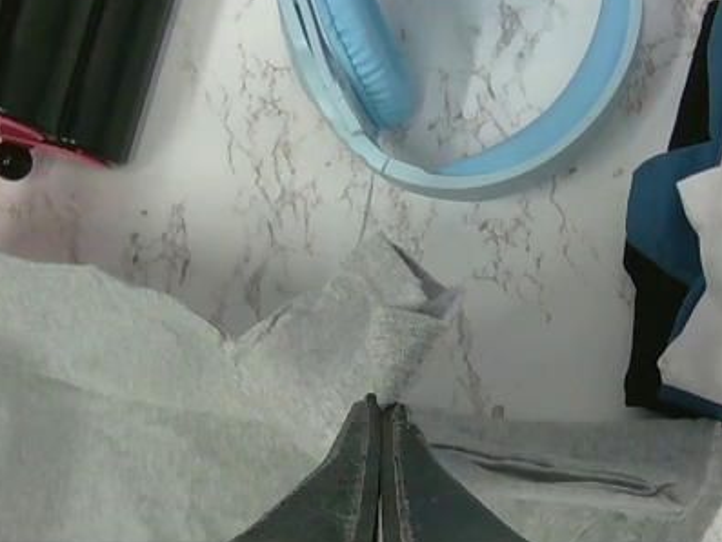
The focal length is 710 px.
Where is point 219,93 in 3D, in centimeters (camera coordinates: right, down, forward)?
(-10.3, -12.9, 53.5)

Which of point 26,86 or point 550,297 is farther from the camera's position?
point 26,86

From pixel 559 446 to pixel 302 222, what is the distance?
0.724 ft

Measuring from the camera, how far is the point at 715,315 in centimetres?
30.5

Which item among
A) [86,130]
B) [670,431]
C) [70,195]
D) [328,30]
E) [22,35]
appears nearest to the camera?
[670,431]

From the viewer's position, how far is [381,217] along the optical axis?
455mm

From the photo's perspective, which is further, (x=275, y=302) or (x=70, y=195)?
(x=70, y=195)

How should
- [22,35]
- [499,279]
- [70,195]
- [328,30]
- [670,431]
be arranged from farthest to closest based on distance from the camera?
[70,195] > [22,35] > [499,279] > [328,30] > [670,431]

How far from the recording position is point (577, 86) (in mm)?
376

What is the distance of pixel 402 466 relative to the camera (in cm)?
10.4

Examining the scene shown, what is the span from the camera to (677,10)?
0.399 m

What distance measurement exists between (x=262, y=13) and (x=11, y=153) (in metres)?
0.221

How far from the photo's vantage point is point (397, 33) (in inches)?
18.81

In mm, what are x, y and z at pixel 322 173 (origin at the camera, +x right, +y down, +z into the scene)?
(-25, -64, 482)

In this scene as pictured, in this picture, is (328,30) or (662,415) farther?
(328,30)

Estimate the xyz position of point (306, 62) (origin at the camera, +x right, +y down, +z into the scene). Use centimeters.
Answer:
(-2.9, -11.2, 39.6)

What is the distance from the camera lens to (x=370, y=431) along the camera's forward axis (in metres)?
0.124

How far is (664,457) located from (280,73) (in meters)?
0.355

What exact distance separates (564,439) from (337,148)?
0.780 feet

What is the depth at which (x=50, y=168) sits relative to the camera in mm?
600

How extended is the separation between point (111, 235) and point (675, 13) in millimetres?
415

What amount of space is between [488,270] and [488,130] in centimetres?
8.7

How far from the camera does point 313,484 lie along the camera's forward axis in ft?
0.324
